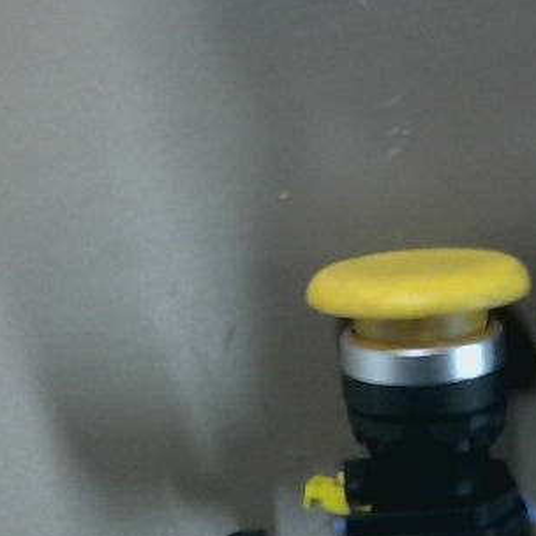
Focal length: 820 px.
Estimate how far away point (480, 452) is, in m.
0.13
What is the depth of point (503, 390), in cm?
13.5
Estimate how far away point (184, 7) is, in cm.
15.7
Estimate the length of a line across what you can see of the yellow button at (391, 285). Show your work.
Actual span ≈ 3.8 cm
Edge pixels: (306, 290), (530, 277)
Span in the image = √((530 − 306)² + (290 − 277)²) = 224 px
